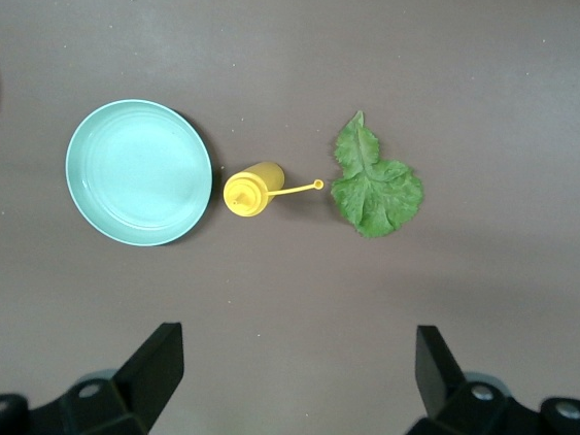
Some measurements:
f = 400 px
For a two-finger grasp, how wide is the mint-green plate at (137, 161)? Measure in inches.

8 in.

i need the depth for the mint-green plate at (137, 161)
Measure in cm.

55 cm.

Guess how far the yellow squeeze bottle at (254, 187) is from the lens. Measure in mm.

405 mm.

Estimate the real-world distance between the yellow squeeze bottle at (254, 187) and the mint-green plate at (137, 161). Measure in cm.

24 cm.

